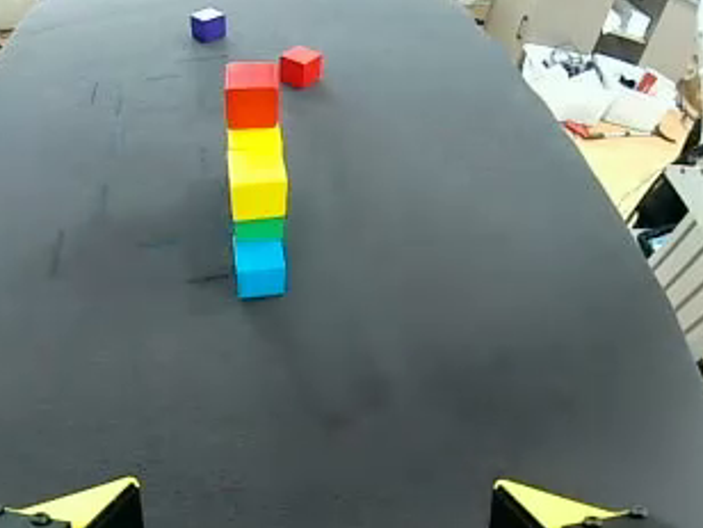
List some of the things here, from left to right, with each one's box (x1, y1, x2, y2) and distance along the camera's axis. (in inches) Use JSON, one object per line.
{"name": "purple cube", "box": [189, 7, 226, 43], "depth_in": 18.8}
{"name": "red cube", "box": [224, 62, 278, 130], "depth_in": 9.8}
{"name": "yellow cube", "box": [226, 151, 288, 222], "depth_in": 9.9}
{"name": "yellow cube", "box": [228, 128, 283, 158], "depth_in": 10.6}
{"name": "blue cube", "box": [233, 240, 288, 299], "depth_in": 11.7}
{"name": "green cube", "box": [233, 217, 285, 240], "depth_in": 11.4}
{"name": "red cube", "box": [281, 46, 324, 89], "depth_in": 16.9}

